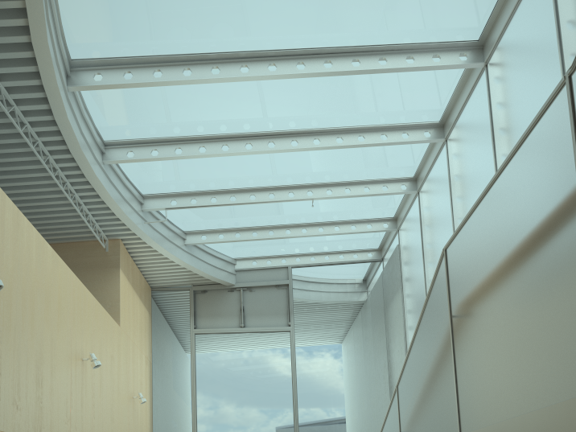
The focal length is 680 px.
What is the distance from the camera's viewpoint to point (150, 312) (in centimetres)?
1367

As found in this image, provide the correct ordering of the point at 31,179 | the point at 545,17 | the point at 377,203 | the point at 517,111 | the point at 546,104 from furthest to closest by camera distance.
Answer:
1. the point at 377,203
2. the point at 31,179
3. the point at 517,111
4. the point at 545,17
5. the point at 546,104

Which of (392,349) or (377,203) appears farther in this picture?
(392,349)

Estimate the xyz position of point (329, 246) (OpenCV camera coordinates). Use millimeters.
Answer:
(834, 617, 14017)

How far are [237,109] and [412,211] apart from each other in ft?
13.1

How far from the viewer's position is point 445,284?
3.65 m

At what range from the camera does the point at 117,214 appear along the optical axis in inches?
398

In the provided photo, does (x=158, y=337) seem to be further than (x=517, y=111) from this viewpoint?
Yes

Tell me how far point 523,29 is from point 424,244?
435 centimetres

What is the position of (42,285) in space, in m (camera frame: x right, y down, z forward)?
(-2.45, 0.70, 7.05)

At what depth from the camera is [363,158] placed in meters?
10.4

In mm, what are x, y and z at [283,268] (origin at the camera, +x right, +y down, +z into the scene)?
(-93, 1069, 14241)

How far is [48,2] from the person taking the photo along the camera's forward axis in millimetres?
6695

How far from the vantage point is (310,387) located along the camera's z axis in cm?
1327

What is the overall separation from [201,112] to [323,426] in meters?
6.88

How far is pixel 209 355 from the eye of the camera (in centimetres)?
1347

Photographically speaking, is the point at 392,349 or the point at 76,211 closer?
the point at 76,211

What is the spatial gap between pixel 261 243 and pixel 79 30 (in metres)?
6.74

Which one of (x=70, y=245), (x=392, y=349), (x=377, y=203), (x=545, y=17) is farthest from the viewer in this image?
(x=392, y=349)

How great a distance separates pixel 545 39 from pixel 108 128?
5.18m

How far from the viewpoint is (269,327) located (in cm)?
1370

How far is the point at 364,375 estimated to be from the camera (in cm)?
1340

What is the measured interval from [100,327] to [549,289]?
313 inches
